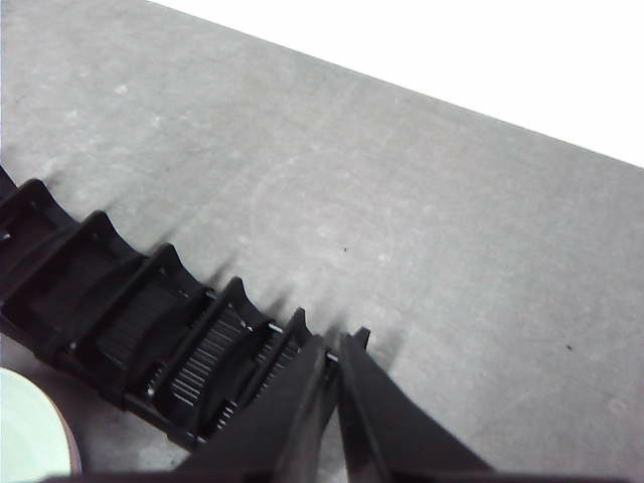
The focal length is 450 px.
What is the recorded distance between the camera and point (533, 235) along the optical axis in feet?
1.622

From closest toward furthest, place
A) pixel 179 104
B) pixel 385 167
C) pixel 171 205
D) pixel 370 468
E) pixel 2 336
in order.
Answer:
pixel 370 468
pixel 2 336
pixel 171 205
pixel 385 167
pixel 179 104

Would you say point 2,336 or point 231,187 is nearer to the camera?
point 2,336

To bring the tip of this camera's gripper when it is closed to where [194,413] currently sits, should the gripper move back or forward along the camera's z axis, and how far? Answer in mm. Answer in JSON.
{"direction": "forward", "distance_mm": 210}

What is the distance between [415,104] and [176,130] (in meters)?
0.318

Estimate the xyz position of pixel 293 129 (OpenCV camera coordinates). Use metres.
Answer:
(-0.047, -0.142, 0.580)

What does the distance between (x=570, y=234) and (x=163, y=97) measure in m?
0.526

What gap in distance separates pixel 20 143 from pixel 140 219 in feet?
0.647

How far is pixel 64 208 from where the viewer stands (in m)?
0.480

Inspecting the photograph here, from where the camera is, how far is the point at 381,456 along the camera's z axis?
2.72 inches

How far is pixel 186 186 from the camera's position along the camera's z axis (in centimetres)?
51.0

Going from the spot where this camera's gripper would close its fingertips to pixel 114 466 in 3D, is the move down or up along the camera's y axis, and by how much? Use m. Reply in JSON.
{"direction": "down", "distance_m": 0.139}

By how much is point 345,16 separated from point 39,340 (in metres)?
0.528

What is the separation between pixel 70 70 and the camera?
62.4cm

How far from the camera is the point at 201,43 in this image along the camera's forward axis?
68.5 cm

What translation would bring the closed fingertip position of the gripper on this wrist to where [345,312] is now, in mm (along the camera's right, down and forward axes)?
(14, 39, 304)

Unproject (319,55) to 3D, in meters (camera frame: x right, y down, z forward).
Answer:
(-0.016, -0.277, 0.684)

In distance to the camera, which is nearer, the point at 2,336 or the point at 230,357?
the point at 230,357

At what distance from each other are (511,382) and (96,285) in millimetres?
364

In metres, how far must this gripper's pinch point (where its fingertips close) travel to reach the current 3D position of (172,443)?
0.288

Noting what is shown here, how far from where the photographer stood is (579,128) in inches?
22.47

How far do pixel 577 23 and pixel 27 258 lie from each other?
0.599 metres

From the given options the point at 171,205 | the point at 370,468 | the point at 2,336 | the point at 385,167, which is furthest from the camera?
the point at 385,167

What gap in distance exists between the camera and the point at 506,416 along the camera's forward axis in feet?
1.232

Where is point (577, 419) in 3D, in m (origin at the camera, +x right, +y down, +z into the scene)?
(0.204, 0.148, 0.377)

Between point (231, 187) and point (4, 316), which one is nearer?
point (4, 316)

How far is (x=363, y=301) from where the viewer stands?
434 millimetres
